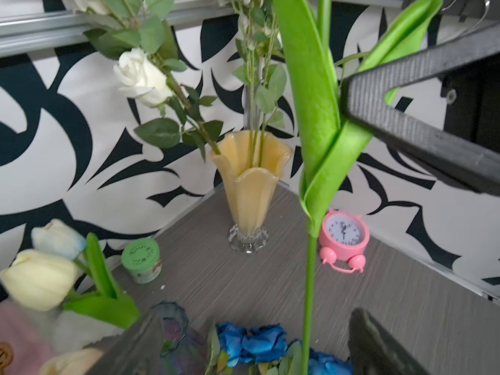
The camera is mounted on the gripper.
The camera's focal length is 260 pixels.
Q1. To line the dark-blue bloom at <331, 373> up horizontally with the purple vase at <183, 360> in the image, which way should it slide, left or right?
A1. left

Q2. Suppose the picture is mirrored left-to-right. Is the dark-blue bloom at <331, 373> then to the left or right of the purple vase at <183, 360>?
A2. left

